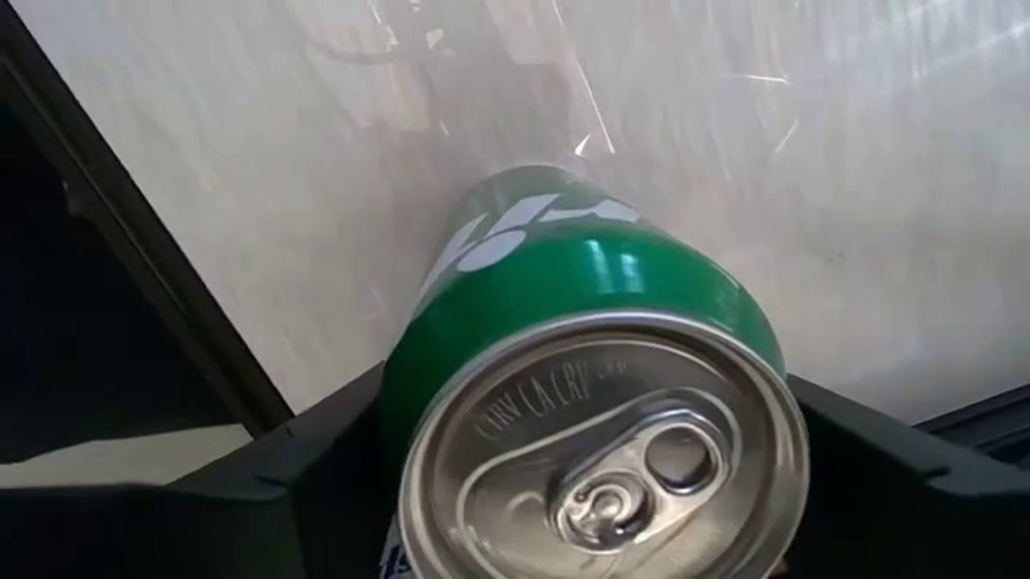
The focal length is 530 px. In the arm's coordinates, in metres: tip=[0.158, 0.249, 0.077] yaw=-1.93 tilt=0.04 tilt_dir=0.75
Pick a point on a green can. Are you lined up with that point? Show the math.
Green can: at (588, 322)
Going straight down, the gripper lands at: (573, 379)
Gap right in the picture ≈ -0.002 m
Gap up in the picture ≈ 0.028 m
Picture right, in the arm's axes = (cos(yaw), sin(yaw)) = (cos(-1.93), sin(-1.93)) = (-0.352, -0.936)
Picture up, in the arm's axes = (-sin(yaw), cos(yaw)) = (0.936, -0.352)
Move = gap right × picture right + gap up × picture up = -0.002 × (-0.352, -0.936) + 0.028 × (0.936, -0.352) = (0.027, -0.008) m
Target = tip + move = (0.158, 0.249) + (0.027, -0.008) = (0.185, 0.241) m
Length of the move = √(0.027² + (-0.008)²) = 0.028 m
Lined up (within 0.02 m)? 0.028 ≥ 0.02, so no
